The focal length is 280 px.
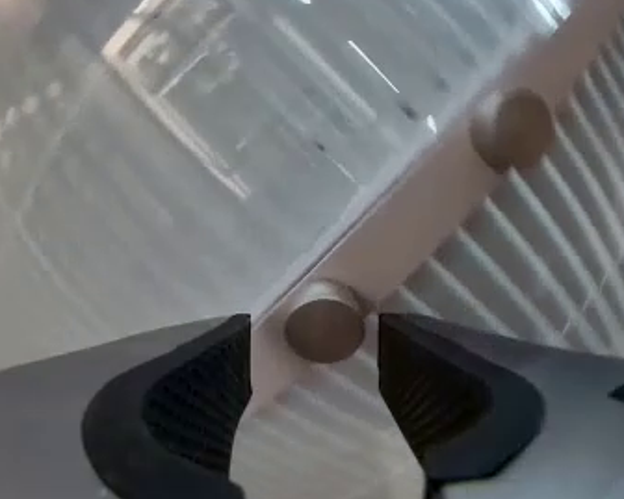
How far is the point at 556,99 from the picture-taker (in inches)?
3.61

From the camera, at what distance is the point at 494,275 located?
140 millimetres

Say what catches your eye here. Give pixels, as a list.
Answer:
- pale frame strip (428, 219)

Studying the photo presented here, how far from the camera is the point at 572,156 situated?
0.122 metres

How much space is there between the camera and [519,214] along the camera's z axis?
0.427 feet

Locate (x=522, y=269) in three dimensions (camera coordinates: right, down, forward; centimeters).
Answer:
(12.0, 1.7, 14.1)

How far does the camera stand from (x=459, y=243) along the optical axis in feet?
0.432

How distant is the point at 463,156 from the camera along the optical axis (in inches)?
4.04

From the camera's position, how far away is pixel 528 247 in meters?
0.137

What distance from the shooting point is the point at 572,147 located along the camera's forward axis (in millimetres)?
120
